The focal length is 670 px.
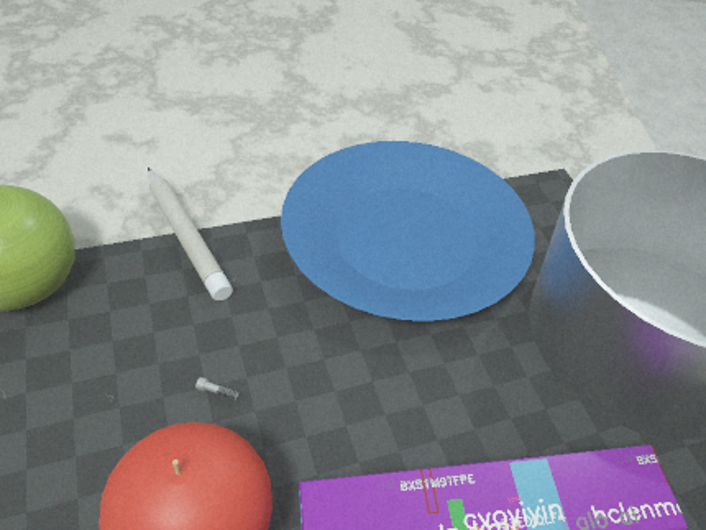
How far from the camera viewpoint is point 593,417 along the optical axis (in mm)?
413

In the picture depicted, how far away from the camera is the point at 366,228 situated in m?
0.509

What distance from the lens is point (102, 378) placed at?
1.369 ft

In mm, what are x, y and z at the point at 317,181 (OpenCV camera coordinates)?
(-27, -65, 522)

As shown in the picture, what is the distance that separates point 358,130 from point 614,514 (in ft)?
1.262

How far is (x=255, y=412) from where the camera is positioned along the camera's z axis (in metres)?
0.406

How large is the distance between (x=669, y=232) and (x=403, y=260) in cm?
20.2

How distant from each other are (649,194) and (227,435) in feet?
1.102

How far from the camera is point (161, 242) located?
0.494 meters

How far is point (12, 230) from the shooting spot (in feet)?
1.323

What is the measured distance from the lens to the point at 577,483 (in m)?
0.345

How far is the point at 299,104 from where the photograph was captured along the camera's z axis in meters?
0.621

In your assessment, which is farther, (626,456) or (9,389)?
(9,389)

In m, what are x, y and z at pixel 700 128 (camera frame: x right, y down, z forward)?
(1.047, -0.412, 1.958)

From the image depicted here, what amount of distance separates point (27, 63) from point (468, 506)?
556mm
